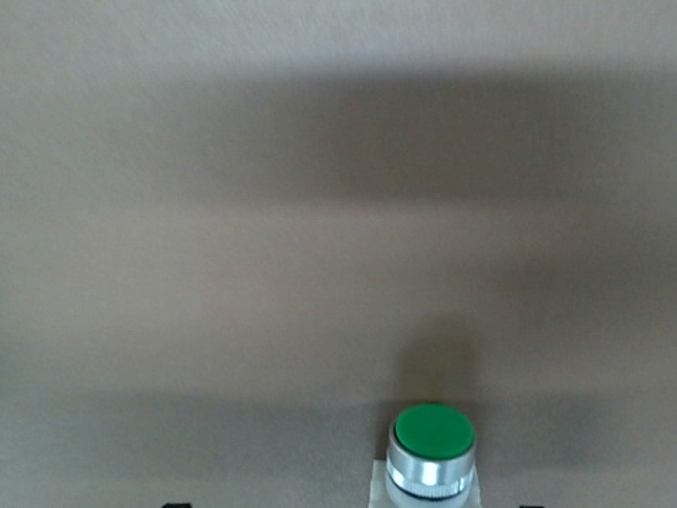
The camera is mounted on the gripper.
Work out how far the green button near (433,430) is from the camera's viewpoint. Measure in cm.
16.8
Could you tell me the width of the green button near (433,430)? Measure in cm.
2.4
